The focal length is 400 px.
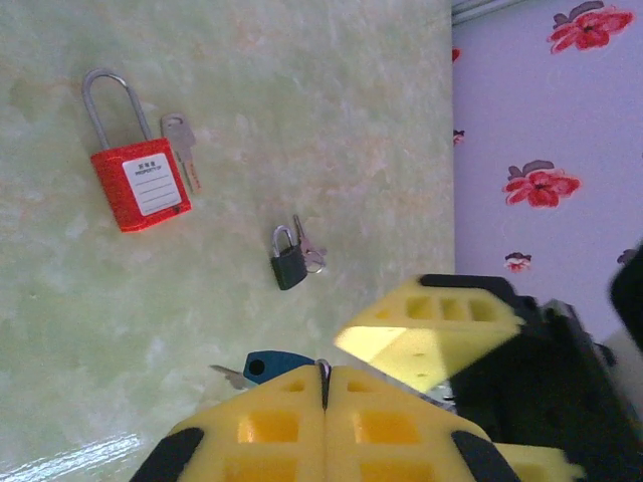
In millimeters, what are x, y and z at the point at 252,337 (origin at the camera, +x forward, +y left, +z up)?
(305, 53, -75)

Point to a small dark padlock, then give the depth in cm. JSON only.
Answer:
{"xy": [287, 269], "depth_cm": 32.5}

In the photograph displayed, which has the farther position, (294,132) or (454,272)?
(454,272)

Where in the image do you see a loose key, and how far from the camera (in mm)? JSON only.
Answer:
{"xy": [181, 149], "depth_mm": 259}

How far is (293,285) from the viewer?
33.0 centimetres

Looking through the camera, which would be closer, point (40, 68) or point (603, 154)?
point (40, 68)

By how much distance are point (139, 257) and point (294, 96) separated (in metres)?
0.206

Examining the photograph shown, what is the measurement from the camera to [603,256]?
63.0 centimetres

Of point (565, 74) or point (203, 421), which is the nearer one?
point (203, 421)

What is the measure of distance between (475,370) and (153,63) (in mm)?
249

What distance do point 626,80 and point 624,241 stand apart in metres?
0.259

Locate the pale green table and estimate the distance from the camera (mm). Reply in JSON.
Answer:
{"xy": [301, 90], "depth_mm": 368}

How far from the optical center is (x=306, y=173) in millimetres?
369

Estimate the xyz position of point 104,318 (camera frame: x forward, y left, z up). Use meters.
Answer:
(0.216, 0.119, -0.043)

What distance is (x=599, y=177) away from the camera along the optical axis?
2.102ft

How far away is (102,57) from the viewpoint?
8.71 inches

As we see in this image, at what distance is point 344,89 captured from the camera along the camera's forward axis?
0.428m

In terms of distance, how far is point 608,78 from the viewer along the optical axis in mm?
643

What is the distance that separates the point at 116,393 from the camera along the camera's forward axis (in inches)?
8.64

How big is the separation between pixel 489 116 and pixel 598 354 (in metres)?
0.705
